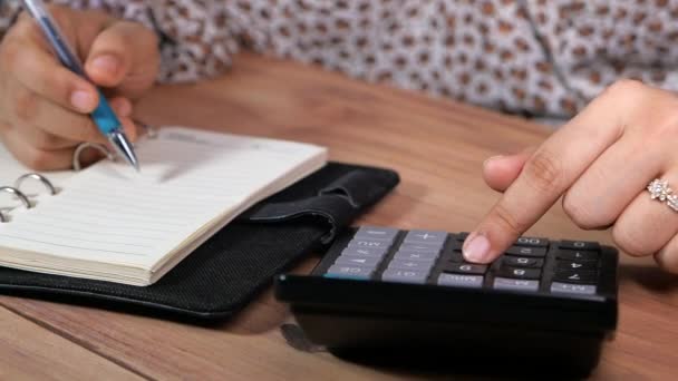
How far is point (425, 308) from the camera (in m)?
0.54
